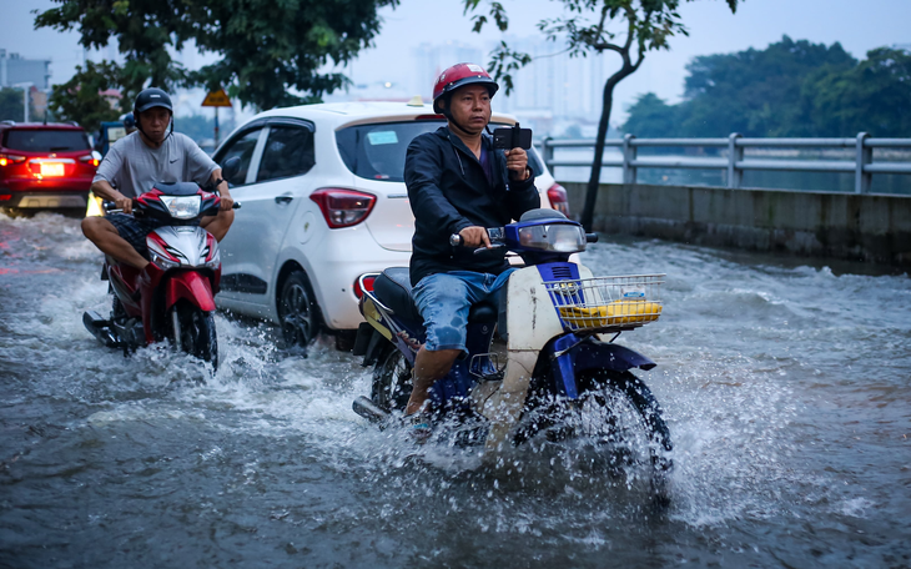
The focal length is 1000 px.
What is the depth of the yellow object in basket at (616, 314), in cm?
339.8
